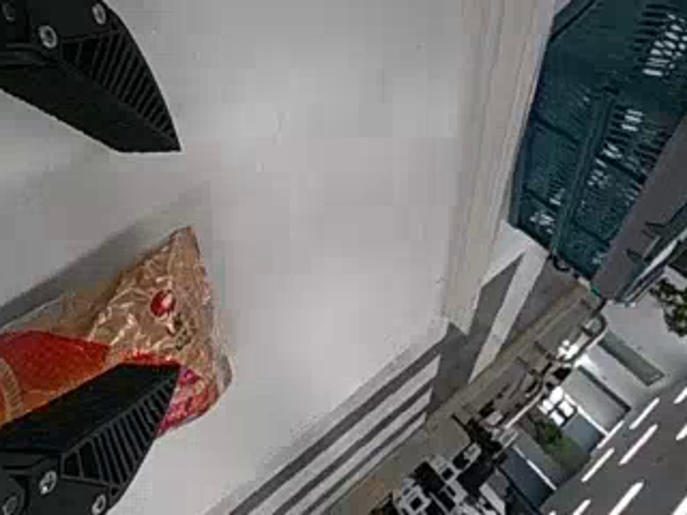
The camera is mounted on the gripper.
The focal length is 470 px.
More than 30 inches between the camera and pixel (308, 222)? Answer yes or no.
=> No.
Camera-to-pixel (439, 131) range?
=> ~14.3 inches.
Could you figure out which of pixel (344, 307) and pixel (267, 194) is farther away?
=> Pixel (344, 307).
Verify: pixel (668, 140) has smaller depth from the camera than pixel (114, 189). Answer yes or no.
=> No.
